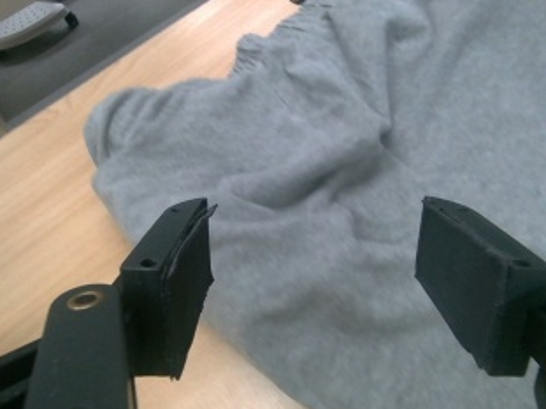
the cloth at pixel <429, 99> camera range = 23.2 cm.
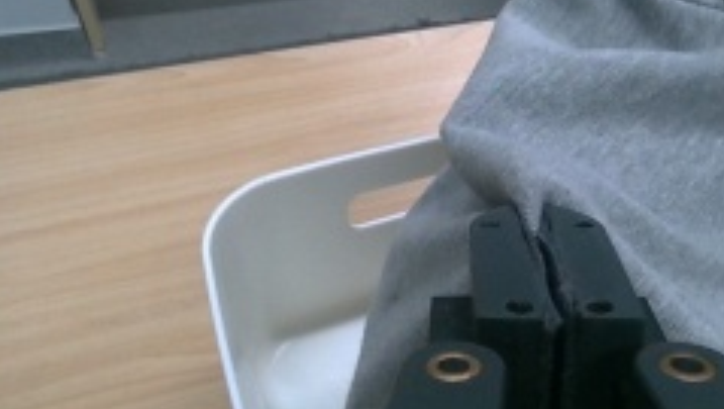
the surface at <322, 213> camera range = 29.0 cm.
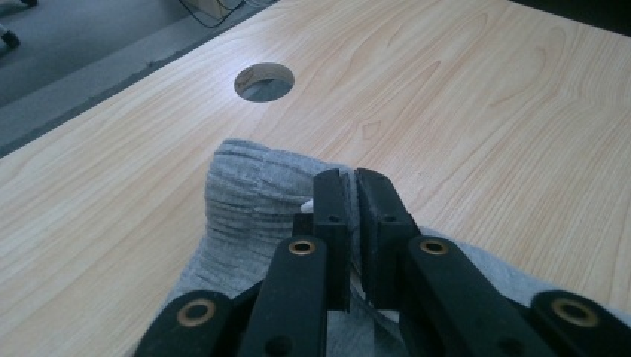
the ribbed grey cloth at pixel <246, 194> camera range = 14.2 cm.
